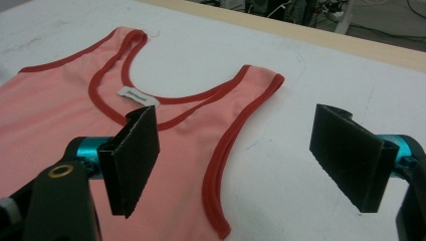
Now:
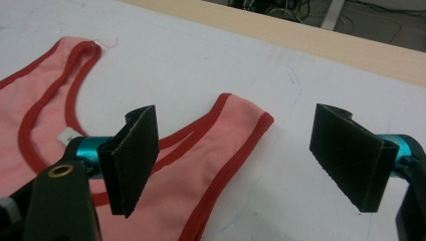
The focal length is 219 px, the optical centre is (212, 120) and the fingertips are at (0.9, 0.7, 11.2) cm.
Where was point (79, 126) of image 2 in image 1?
[134, 85]
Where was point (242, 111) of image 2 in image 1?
[260, 75]
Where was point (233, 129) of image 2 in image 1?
[252, 86]
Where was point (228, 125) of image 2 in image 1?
[249, 84]
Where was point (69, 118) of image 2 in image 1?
[125, 81]
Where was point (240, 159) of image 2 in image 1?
[259, 103]
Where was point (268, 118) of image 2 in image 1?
[280, 77]
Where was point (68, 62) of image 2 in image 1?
[123, 44]
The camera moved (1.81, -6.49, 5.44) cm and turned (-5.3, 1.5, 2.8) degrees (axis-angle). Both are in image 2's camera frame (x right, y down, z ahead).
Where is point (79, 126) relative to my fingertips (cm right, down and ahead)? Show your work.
In image 1: (134, 85)
Lens distortion: small
With the camera's turn undone = (134, 85) rotated by (5.3, -1.5, -2.8) degrees = (124, 68)
Disparity in y = 68 - 126 = -58 px
Pixels from centre = 68 - 120 = -52 px
Depth = (focal length * move down - pixels from centre * move ahead) / disparity = (219 * (-6.49) - (-52) * 5.44) / (-58) = (-1421.31 - (-282.88)) / (-58) = -1138.43 / (-58) = 19.6 cm
Right of the camera = (x - centre x) * depth / focal length = (79 - 212) * 19.6 / 219 = -11.9 cm
Down from the camera = (y - centre y) * depth / focal length = (126 - 120) * 19.6 / 219 = 0.5 cm
From the fingertips = (right, down, depth) - fingertips = (-11.9, 0.5, 19.6) - (0.9, 0.7, 11.2) = (-12.8, -0.2, 8.4) cm
Between the fingers? no
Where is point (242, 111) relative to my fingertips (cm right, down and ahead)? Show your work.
In image 1: (260, 75)
Lens distortion: small
With the camera's turn undone = (260, 75) rotated by (5.3, -1.5, -2.8) degrees = (252, 52)
Disparity in y = 52 - 111 = -59 px
Pixels from centre = 52 - 120 = -68 px
Depth = (focal length * move down - pixels from centre * move ahead) / disparity = (219 * (-6.49) - (-68) * 5.44) / (-59) = (-1421.31 - (-369.92)) / (-59) = -1051.39 / (-59) = 17.8 cm
Right of the camera = (x - centre x) * depth / focal length = (242 - 212) * 17.8 / 219 = 2.4 cm
Down from the camera = (y - centre y) * depth / focal length = (111 - 120) * 17.8 / 219 = -0.7 cm
From the fingertips = (right, down, depth) - fingertips = (2.4, -0.7, 17.8) - (0.9, 0.7, 11.2) = (1.5, -1.4, 6.6) cm
Between the fingers? no
